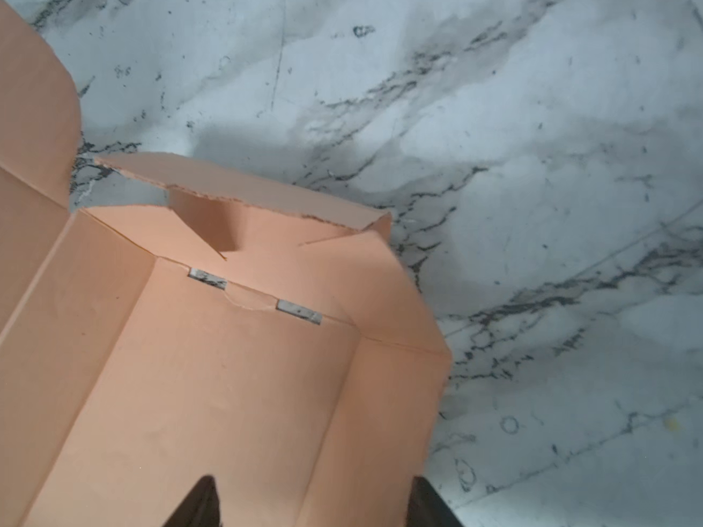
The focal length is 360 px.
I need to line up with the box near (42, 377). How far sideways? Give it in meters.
Left 0.112 meters

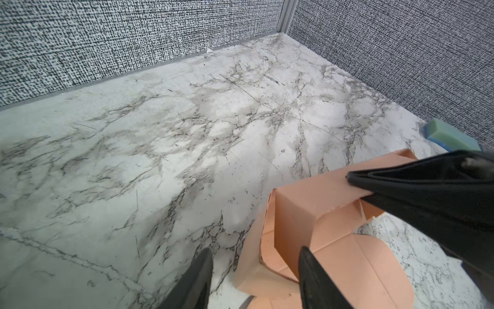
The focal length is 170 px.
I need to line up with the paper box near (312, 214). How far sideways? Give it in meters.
Right 0.029 meters

